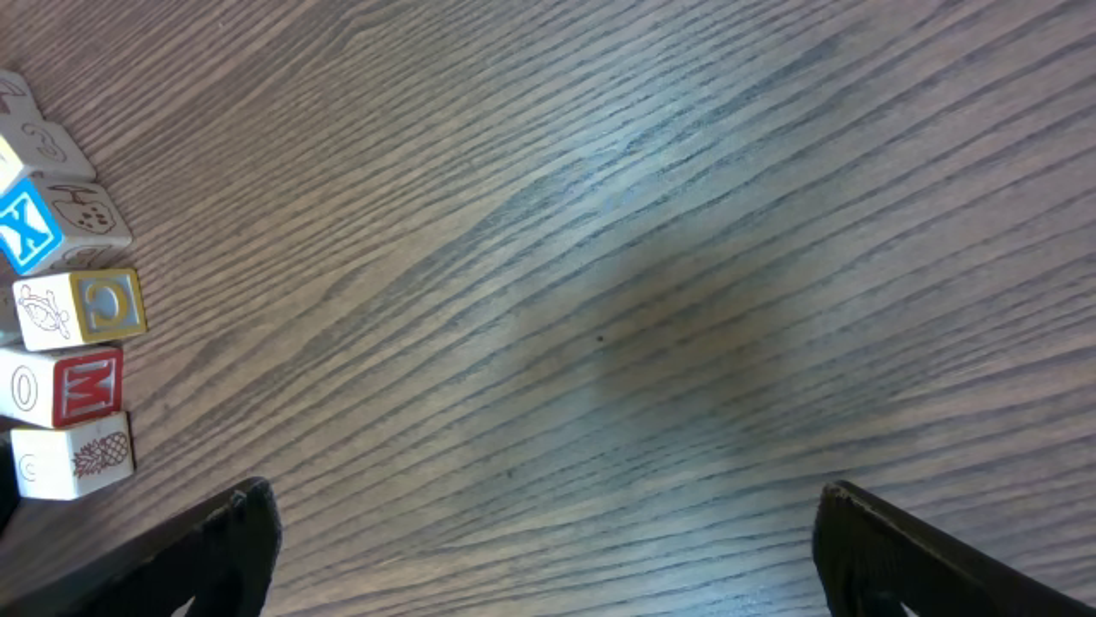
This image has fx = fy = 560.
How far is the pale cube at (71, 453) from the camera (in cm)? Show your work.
Real span ≈ 3.0 cm
Endpoints: (68, 429), (79, 498)
Apparent span = √((79 - 68)² + (498 - 429)²) = 70 px
Depth = focal length × real span / apparent span = 560 × 3.0 / 70 = 24.0 cm
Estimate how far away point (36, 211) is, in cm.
21.9
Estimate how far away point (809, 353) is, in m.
0.192
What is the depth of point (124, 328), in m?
0.240
